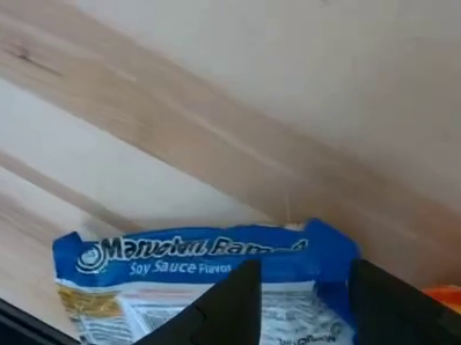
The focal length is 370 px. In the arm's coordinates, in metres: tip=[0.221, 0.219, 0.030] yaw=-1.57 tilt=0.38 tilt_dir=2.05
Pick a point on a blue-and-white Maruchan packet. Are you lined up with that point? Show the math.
Blue-and-white Maruchan packet: pixel (197, 261)
Spot straight below the gripper: (318, 227)
Offset right in the image ≈ -0.041 m
Offset up in the image ≈ -0.015 m
Image right, in the arm's axes = (cos(yaw), sin(yaw)) = (cos(-1.57), sin(-1.57)) = (0.001, -1.000)
Image up, in the arm's axes = (-sin(yaw), cos(yaw)) = (1.000, 0.001)
Move = offset right × image right + offset up × image up = -0.041 × (0.001, -1.000) + (-0.015) × (1.000, 0.001) = (-0.015, 0.041) m
Goal = tip + move = (0.221, 0.219) + (-0.015, 0.041) = (0.206, 0.260) m
Distance to move = √((-0.015)² + 0.041²) = 0.044 m
Lined up (within 0.02 m)? 0.044 ≥ 0.02, so no
